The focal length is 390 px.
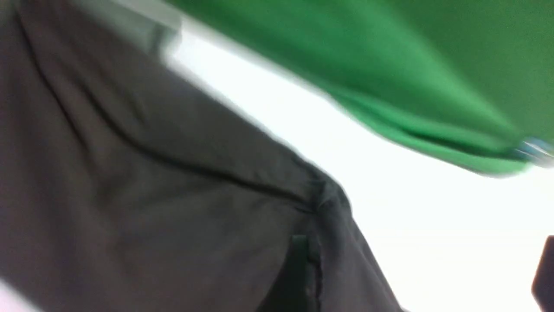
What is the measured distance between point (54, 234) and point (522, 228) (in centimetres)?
44.8

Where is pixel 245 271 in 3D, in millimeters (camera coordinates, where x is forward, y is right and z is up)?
(343, -27, -95)

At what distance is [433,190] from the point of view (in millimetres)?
414

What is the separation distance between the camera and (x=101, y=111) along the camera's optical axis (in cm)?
35.8

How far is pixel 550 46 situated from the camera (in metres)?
0.332

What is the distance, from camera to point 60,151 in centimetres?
33.8

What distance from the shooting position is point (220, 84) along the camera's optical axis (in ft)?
1.337

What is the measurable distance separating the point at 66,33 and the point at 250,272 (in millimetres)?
287

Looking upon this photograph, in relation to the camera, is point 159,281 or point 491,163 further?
point 491,163

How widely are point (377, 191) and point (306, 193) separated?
75 millimetres

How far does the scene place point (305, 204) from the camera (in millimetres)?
377

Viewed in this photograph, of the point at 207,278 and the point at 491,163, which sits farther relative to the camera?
the point at 491,163

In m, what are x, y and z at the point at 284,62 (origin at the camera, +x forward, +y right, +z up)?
(0.432, 0.009, 0.110)

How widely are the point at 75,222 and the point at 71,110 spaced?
9.9 centimetres

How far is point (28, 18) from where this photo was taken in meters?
0.372

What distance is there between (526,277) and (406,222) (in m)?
0.133

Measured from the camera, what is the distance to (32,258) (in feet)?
1.009

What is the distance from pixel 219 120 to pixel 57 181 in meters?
0.150

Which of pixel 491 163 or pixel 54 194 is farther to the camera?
pixel 491 163

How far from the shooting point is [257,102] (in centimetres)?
41.0

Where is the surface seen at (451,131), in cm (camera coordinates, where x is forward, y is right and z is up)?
(43.3, 19.3, 3.3)
